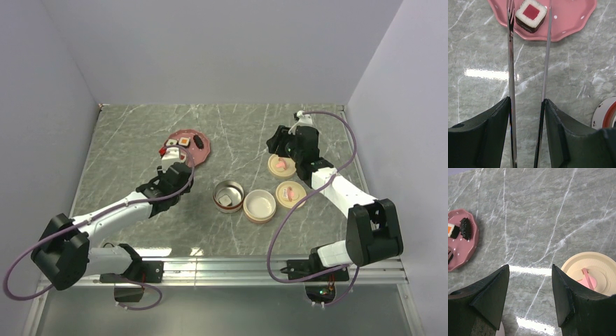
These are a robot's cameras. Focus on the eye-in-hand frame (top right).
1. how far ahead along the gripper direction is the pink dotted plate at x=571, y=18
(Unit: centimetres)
17.2 centimetres
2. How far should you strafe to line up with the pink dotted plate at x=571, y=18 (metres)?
Right by 0.075 metres
